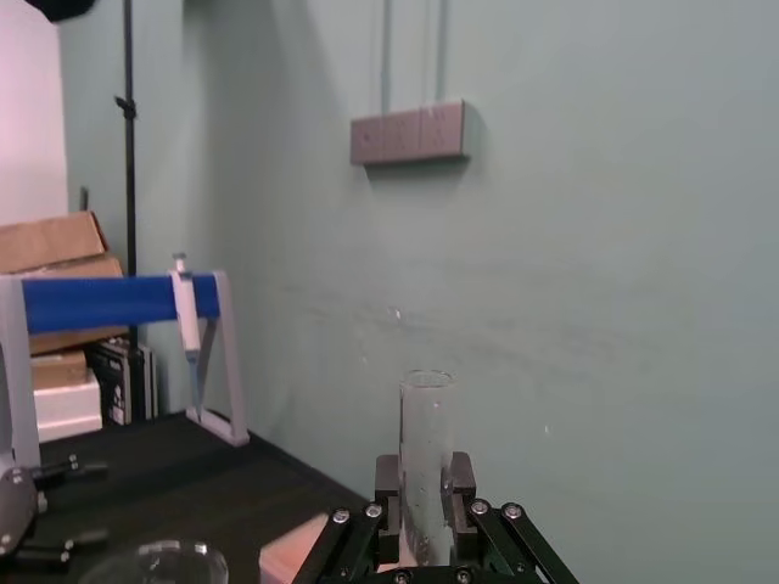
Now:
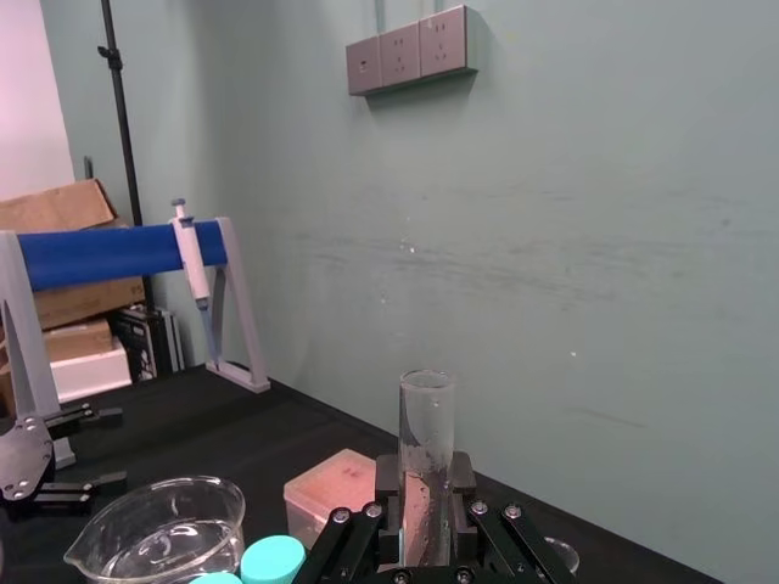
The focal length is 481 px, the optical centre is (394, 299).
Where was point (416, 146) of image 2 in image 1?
[410, 218]
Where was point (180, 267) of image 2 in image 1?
[174, 318]
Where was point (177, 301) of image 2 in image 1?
[157, 335]
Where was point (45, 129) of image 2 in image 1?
[45, 157]
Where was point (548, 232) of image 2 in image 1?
[528, 312]
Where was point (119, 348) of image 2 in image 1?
[93, 381]
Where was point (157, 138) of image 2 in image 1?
[158, 178]
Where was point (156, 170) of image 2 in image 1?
[153, 209]
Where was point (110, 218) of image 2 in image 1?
[100, 251]
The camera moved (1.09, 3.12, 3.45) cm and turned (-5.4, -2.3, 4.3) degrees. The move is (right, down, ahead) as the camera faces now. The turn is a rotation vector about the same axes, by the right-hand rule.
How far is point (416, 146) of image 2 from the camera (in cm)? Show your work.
Same point in image 1: (410, 218)
Lens distortion: small
Corrected for the turn = (410, 218) rotated by (5.4, 2.3, -4.3) degrees = (422, 169)
Shift in y = 169 - 146 = 23 px
Pixels from centre = 169 - 299 = -130 px
Depth = (focal length * move down - pixels from centre * move ahead) / shift = (481 * 3.12 - (-130) * 3.45) / 23 = (1500.72 - (-448.5)) / 23 = 1949.22 / 23 = 84.7 cm
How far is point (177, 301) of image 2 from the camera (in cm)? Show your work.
Same point in image 1: (157, 335)
Lens distortion: small
Corrected for the turn = (157, 335) rotated by (5.4, 2.3, -4.3) degrees = (183, 306)
Shift in x = 183 - 177 = 6 px, too small to triangulate
Depth: about 176.3 cm
